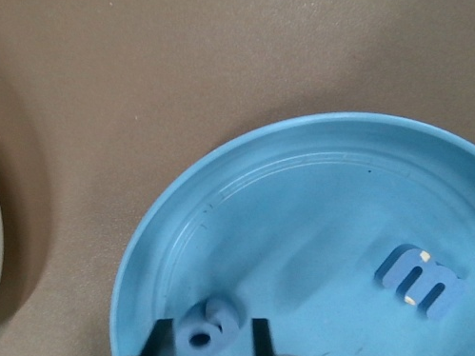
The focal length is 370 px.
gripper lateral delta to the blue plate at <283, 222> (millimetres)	33 right
